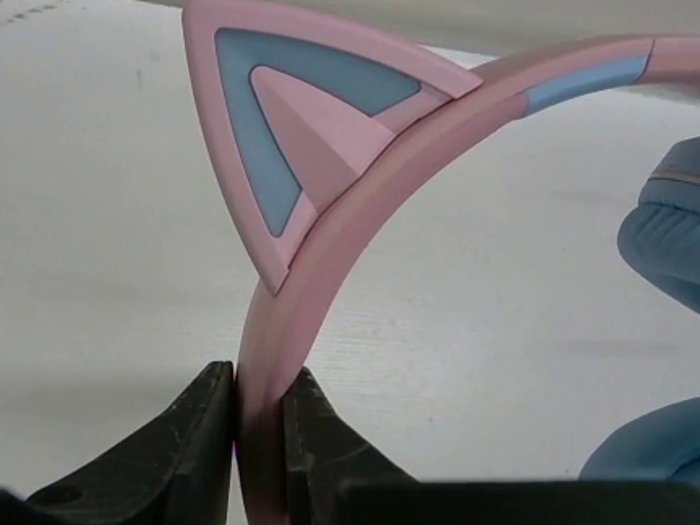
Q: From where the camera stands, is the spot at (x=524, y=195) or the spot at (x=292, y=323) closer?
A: the spot at (x=292, y=323)
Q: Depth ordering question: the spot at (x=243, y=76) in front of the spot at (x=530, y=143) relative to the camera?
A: yes
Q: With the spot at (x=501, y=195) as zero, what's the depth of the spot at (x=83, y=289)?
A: -12.5 cm
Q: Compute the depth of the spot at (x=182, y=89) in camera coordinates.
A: 48.3 cm
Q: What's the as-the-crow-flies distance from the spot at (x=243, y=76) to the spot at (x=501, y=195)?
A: 45.4 cm
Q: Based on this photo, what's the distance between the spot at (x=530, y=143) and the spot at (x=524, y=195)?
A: 5.0 cm
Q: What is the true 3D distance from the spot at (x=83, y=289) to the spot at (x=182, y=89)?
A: 17.1 cm
